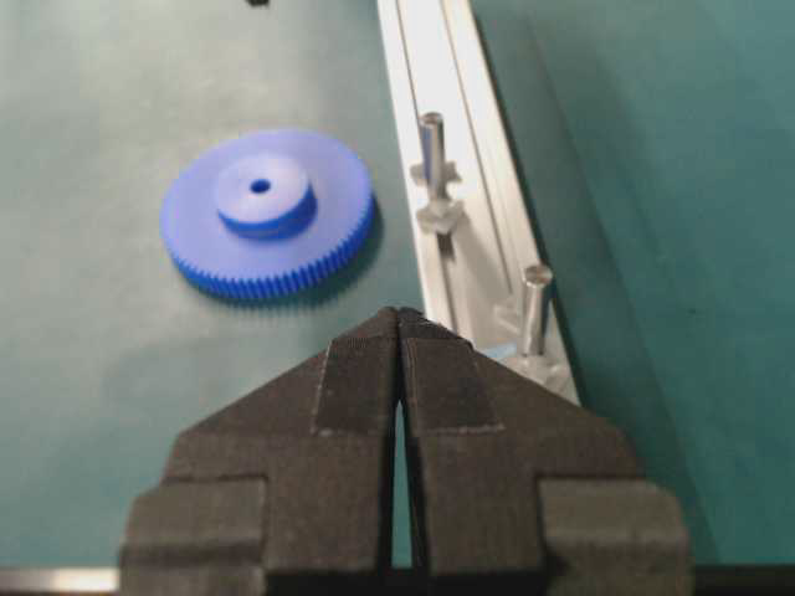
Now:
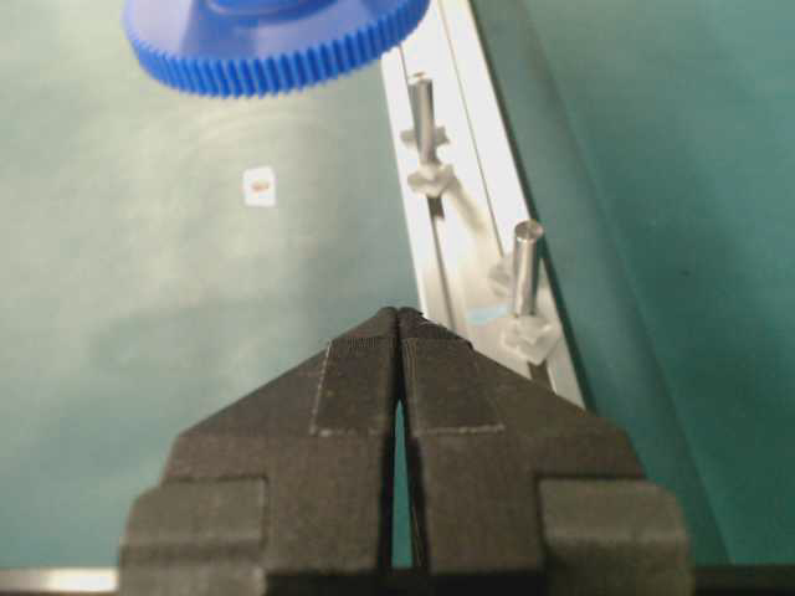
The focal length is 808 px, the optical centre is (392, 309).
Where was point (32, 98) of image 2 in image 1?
[47, 126]
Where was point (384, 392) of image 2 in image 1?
on the gripper
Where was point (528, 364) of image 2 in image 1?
hidden
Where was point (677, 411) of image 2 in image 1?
[684, 454]
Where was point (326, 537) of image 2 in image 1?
on the gripper
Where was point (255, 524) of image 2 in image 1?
on the gripper
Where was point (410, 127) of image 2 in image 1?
[420, 162]
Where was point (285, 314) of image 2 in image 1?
[294, 348]
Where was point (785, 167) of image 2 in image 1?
[792, 208]
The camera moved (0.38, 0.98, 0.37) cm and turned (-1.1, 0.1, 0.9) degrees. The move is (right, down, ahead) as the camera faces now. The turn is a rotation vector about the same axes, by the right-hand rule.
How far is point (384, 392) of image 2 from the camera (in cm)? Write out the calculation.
Same point in image 1: it moves with the camera, so can't triangulate
Estimated depth ≈ 11.4 cm
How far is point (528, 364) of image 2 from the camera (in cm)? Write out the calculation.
Same point in image 1: hidden, so can't triangulate
Estimated depth ≈ 34.9 cm
